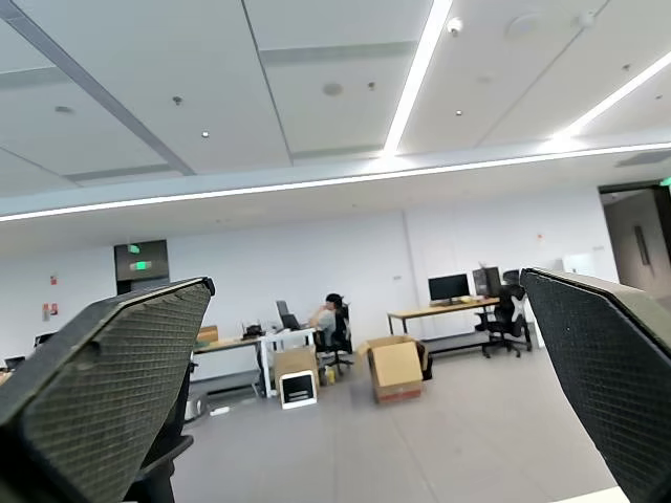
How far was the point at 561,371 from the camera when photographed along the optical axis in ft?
0.266

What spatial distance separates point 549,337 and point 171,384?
9.6 centimetres

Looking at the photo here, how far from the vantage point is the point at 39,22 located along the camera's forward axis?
4.467 feet

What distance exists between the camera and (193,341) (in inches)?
3.32

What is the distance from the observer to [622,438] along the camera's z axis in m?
0.062

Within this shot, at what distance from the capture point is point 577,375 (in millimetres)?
74

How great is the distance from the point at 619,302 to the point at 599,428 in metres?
0.029

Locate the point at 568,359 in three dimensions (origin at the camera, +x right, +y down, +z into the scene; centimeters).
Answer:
(5.3, 2.2, 7.6)

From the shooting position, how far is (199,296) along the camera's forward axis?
0.087 m

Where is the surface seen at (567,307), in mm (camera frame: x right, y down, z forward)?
(52, 9, 74)

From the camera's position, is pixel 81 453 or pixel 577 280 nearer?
pixel 81 453

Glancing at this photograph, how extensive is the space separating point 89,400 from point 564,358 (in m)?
0.096

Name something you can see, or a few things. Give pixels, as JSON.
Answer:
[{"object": "white panelled ceiling", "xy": [315, 106]}, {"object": "open cardboard box", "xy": [396, 367]}]

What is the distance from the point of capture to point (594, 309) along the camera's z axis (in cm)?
6.5

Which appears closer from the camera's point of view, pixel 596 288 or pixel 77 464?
pixel 77 464

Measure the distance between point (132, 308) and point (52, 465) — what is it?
0.092 ft

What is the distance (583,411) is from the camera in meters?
0.073
